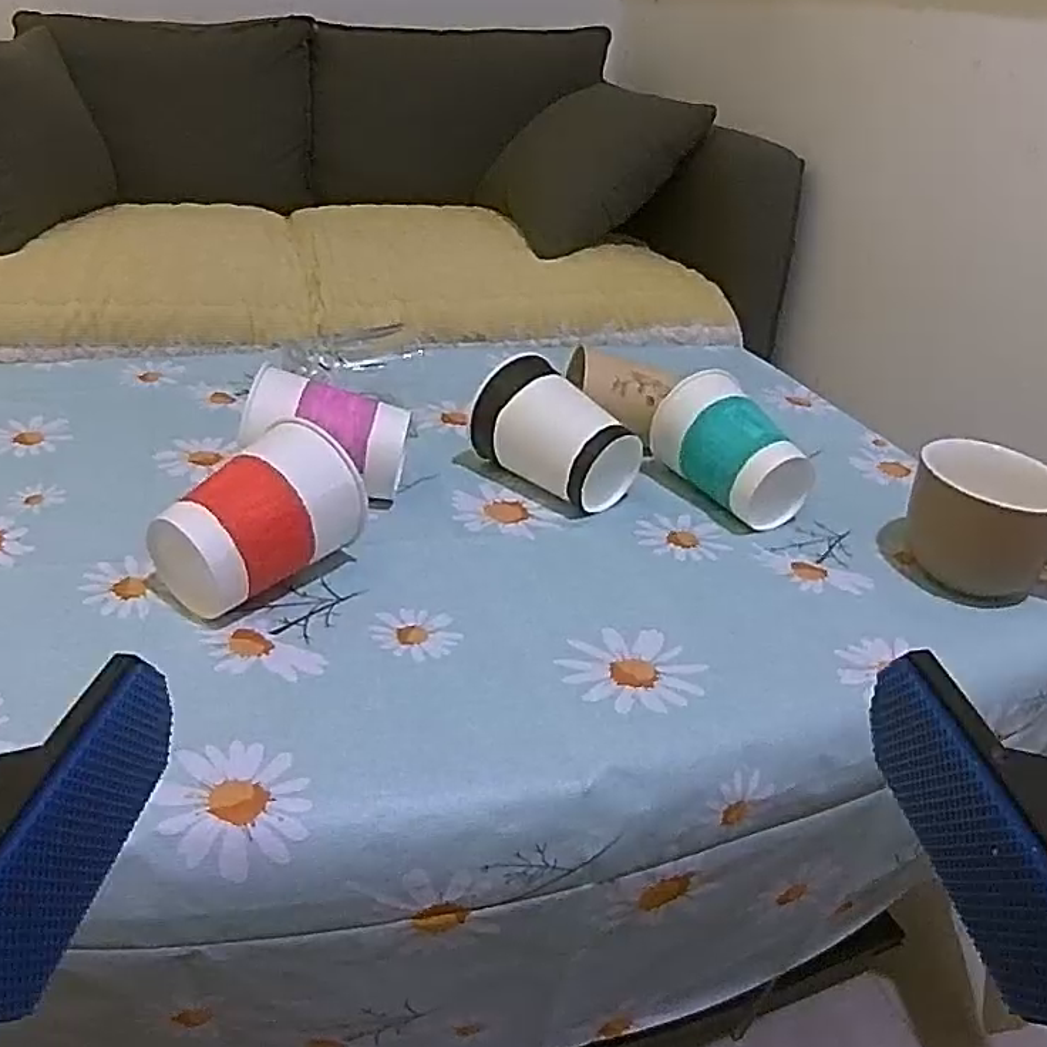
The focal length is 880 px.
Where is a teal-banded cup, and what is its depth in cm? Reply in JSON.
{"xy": [716, 438], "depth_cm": 53.2}
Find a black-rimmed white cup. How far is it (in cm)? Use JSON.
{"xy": [534, 420], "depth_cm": 53.0}
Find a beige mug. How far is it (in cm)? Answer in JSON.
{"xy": [985, 522], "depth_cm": 44.1}
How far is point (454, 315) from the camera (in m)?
1.10
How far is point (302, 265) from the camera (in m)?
1.13
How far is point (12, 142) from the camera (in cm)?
102.9
